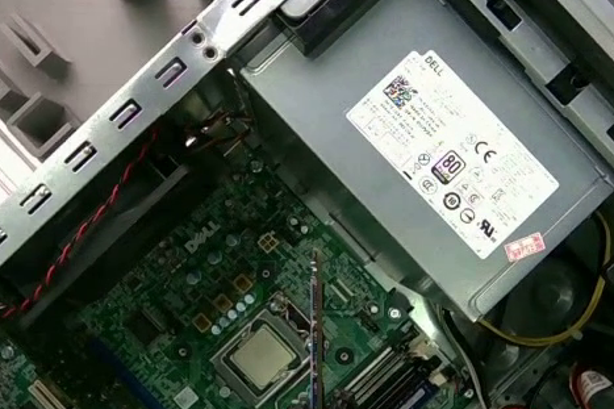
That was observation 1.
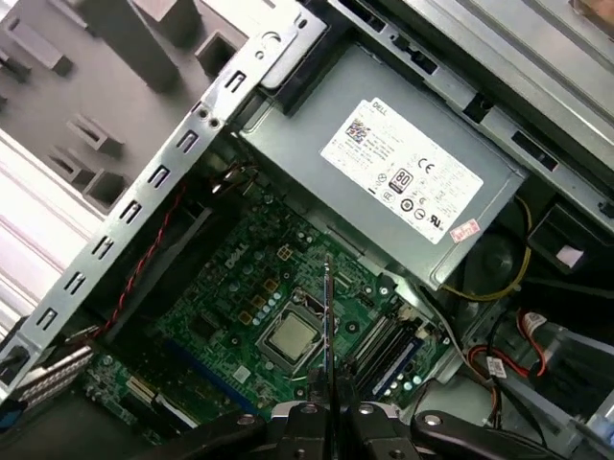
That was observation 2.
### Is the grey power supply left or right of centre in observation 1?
Right

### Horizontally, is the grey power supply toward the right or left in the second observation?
Right

